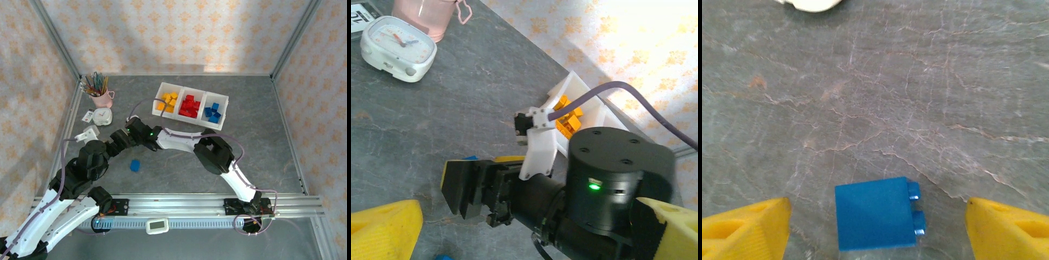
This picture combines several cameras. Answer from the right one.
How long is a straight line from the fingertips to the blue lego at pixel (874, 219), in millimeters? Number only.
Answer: 14
